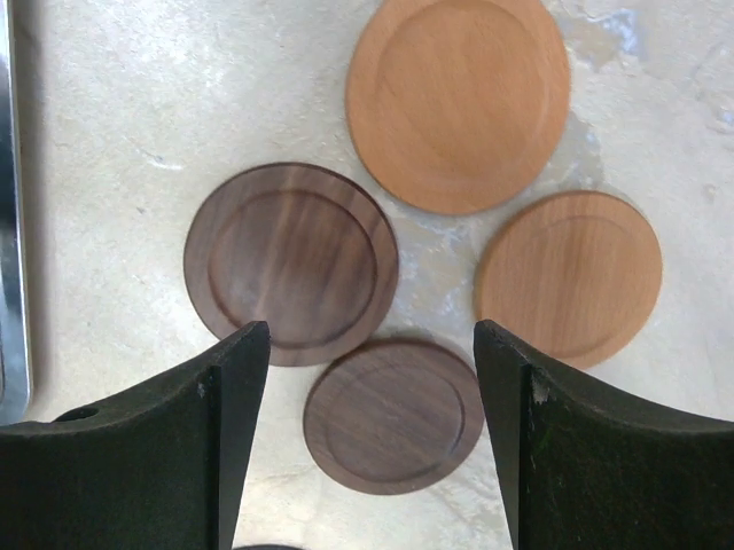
From the end effector fingertips to the round mid-brown wooden coaster at (291, 249) it is 6 cm.
The arm's lateral step to align the jaws with the brown coaster at (393, 417) is 1 cm right.
